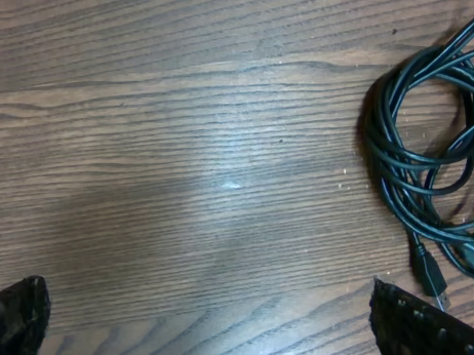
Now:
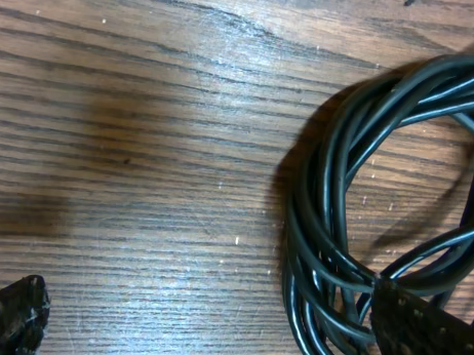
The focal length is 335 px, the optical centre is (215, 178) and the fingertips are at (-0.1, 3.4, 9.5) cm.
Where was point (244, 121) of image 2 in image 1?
[331, 108]
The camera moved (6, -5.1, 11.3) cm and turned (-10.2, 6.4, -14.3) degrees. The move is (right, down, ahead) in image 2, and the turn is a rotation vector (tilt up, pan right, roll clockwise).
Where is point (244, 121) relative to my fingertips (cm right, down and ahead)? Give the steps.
In image 1: (331, 108)
Lens distortion: small
Corrected for the turn = (331, 108) rotated by (10.2, -6.4, 14.3) degrees = (316, 74)
Shift in x = 316 - 244 = 72 px
Pixels from centre = 316 - 215 = 101 px
Depth = (focal length * move right - pixels from centre * move ahead) / shift = (335 * 6 - 101 * 11.3) / 72 = (2010 - 1141.3) / 72 = 868.7 / 72 = 12.1 cm
Right of the camera = (x - centre x) * depth / focal length = (244 - 215) * 12.1 / 335 = 1.0 cm
Down from the camera = (y - centre y) * depth / focal length = (121 - 178) * 12.1 / 335 = -2.1 cm
Offset = (right, down, depth) - fingertips = (1.0, -2.1, 12.1) - (-0.1, 3.4, 9.5) = (1.1, -5.5, 2.6) cm
Is that point where the fingertips would close? no
